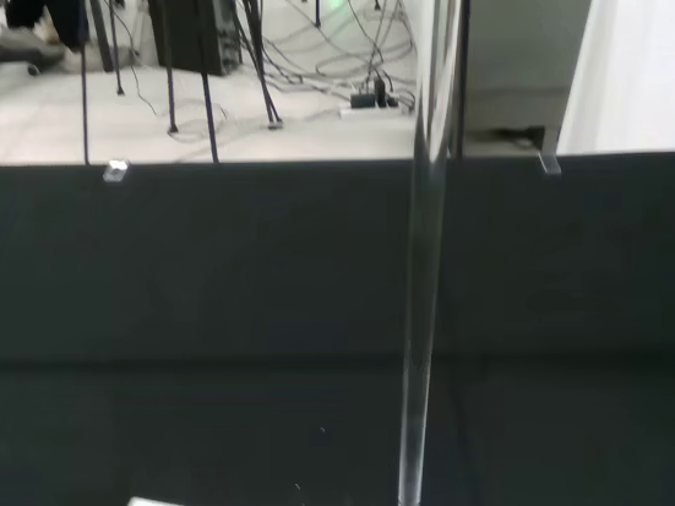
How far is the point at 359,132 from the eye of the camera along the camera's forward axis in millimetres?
2620

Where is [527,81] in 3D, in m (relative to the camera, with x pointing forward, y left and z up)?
(2.243, -0.569, 0.516)

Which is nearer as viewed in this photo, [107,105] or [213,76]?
[107,105]

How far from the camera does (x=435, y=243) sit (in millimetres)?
727

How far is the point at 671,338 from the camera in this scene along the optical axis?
0.612 meters

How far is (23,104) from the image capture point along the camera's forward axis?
2.821m

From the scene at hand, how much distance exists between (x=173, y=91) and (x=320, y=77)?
0.658 metres

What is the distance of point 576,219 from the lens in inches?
29.91

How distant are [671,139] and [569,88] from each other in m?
1.033

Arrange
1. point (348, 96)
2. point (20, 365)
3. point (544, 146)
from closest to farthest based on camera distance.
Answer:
point (20, 365) → point (544, 146) → point (348, 96)

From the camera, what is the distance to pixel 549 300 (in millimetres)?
655

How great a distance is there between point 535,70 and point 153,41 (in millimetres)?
1643

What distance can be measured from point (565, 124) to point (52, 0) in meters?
2.173

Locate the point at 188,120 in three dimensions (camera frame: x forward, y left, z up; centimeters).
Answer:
(268.1, 53.1, 47.2)

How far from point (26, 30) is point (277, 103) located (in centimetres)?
115.6

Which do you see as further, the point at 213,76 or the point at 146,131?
the point at 213,76

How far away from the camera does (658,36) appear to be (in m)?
1.285

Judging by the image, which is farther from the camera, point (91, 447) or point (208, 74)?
point (208, 74)

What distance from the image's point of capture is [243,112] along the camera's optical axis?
2.777 meters

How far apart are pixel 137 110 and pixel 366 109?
0.838 m

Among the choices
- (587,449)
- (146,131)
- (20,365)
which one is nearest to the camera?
(587,449)

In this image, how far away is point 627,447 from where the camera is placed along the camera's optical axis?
0.522m

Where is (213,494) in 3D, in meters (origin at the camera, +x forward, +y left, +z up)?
(0.501, 0.082, -0.160)
